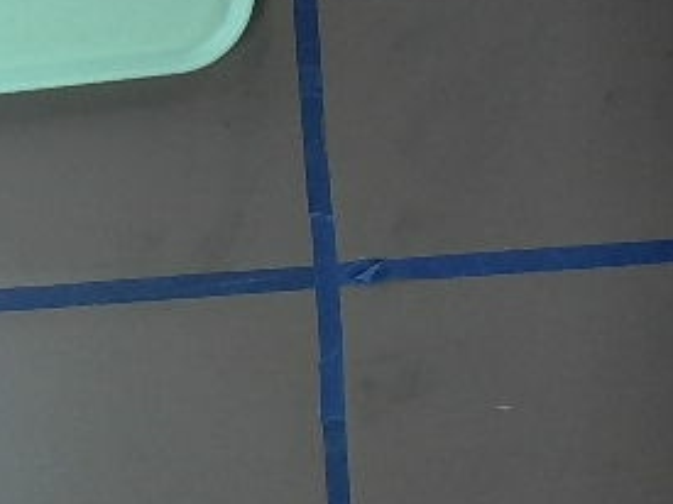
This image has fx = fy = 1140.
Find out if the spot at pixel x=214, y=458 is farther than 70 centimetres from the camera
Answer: no
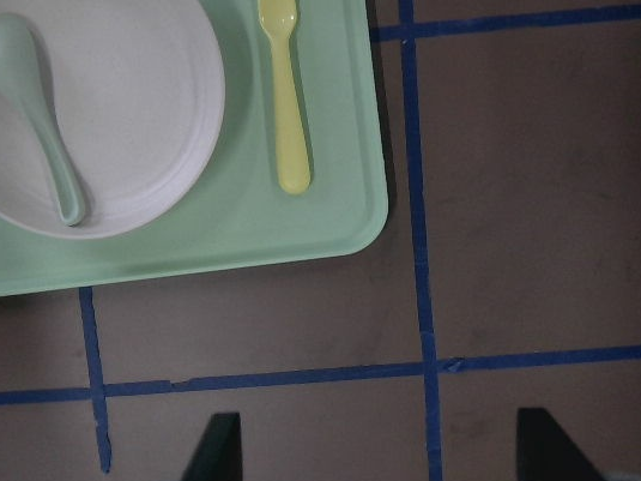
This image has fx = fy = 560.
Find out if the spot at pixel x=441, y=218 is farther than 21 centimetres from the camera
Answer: yes
